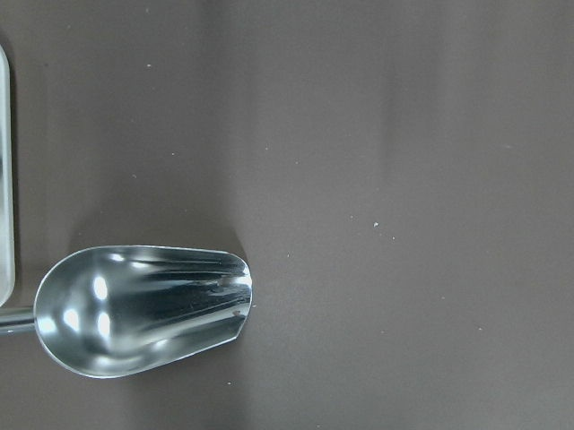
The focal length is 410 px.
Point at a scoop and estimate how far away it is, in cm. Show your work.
Position in the image: (118, 311)
Edges: (126, 245), (126, 374)
Apparent span = 374 − 245 = 129 px
Real span ≈ 9.6 cm
Depth = focal length × real span / apparent span = 410 × 9.6 / 129 = 30.5 cm
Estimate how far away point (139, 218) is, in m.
0.32
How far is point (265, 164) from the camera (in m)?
0.31
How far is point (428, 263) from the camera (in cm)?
31.9
